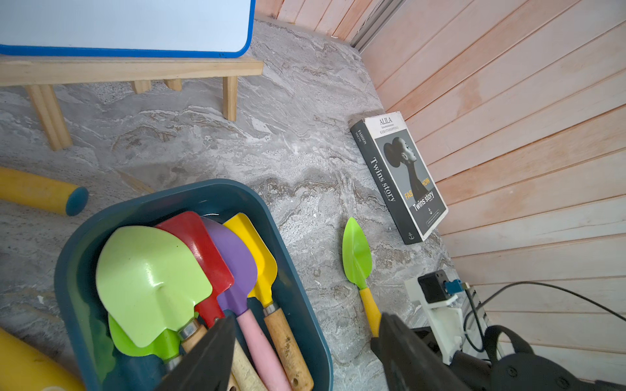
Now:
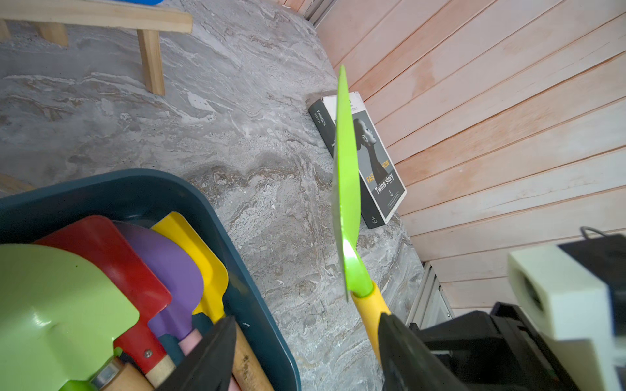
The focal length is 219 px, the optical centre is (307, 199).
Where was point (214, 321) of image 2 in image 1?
[264, 304]
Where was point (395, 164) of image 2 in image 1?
[437, 182]
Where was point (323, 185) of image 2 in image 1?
[361, 199]
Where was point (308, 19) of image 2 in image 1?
[354, 46]
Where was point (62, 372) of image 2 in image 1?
[163, 321]
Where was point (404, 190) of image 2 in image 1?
[445, 208]
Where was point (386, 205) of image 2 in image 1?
[424, 222]
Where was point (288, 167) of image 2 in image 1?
[329, 181]
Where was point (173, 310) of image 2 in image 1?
[234, 291]
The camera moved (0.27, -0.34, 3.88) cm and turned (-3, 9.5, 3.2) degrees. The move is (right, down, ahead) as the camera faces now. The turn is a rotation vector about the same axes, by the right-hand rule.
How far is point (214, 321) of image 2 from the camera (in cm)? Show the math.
Same point in image 1: (264, 304)
Lens distortion: small, but non-square pixels can throw off triangulation
Estimated depth ≈ 20.4 cm
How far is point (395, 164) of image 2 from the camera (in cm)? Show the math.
Same point in image 1: (437, 182)
Lens distortion: small
With the camera's turn undone = (437, 182) rotated by (3, -9.5, -3.2) degrees = (391, 166)
Shift in x = 391 - 395 = -4 px, too small to triangulate
Estimated depth ≈ 61.7 cm
